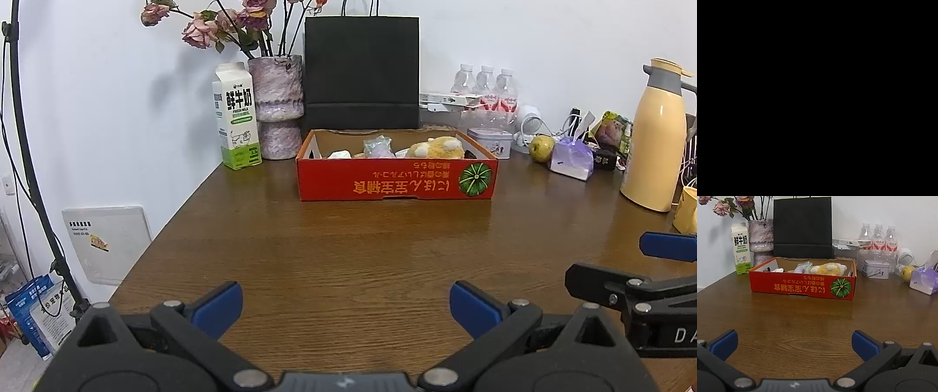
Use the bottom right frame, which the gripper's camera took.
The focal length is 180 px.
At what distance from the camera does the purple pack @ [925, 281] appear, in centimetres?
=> Approx. 55.6 centimetres
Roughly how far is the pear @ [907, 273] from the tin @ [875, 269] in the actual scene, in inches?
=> Approx. 5.4 inches
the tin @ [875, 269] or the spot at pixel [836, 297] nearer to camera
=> The spot at pixel [836, 297]
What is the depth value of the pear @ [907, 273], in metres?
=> Approx. 0.638 metres
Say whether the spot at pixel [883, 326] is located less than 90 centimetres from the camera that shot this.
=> Yes
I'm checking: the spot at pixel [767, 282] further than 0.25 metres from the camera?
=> Yes
